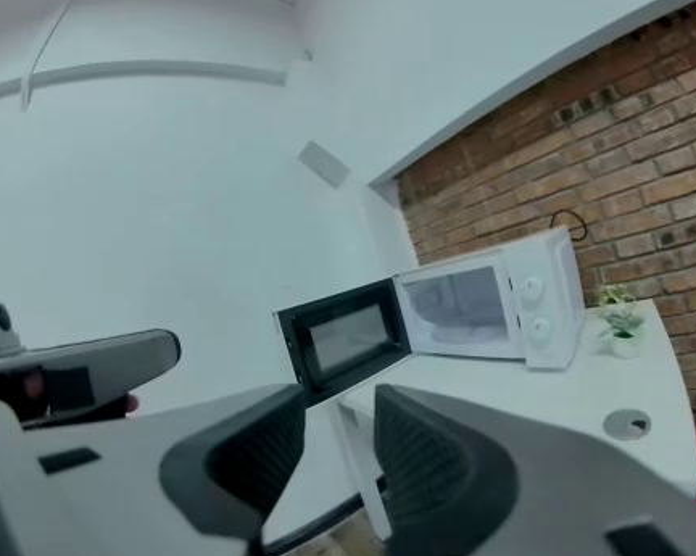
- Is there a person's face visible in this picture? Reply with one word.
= No
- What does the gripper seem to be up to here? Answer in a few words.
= Opening or closing a microwave
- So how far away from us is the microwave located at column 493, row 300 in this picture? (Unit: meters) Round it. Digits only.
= 0.74
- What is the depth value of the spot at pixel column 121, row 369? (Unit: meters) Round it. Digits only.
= 0.12
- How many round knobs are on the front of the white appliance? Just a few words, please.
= Two knobs
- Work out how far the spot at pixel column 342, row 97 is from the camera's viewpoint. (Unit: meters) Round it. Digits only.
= 0.99
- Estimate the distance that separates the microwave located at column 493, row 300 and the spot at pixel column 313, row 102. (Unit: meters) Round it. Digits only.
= 1.11
